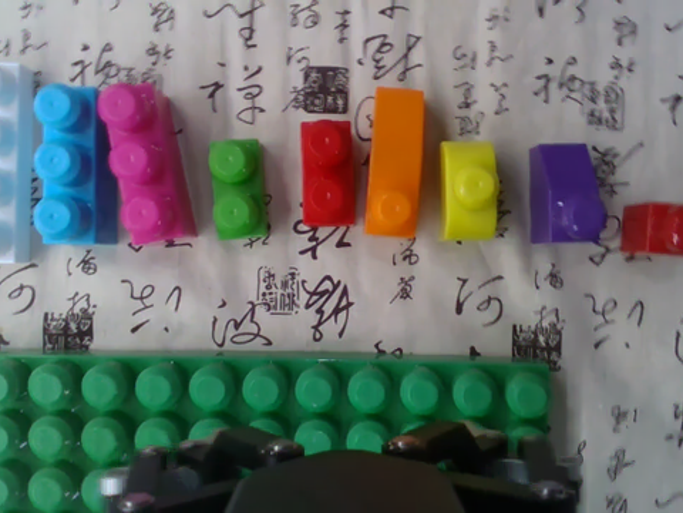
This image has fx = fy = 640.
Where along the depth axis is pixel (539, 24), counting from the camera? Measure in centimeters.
The distance from the camera to pixel (539, 24) is 41.6 cm.
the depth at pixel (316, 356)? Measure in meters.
The z-distance from the camera to pixel (316, 356) is 0.400 m.
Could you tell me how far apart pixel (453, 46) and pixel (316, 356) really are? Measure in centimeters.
Pixel (316, 356) lies at a distance from pixel (453, 46) of about 21.8 cm.
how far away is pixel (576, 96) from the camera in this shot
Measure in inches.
Seen from the camera, pixel (576, 96) lies at a depth of 16.4 in.
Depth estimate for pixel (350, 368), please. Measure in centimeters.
Pixel (350, 368) has a depth from the camera of 39.4 cm.
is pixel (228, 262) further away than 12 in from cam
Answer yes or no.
yes
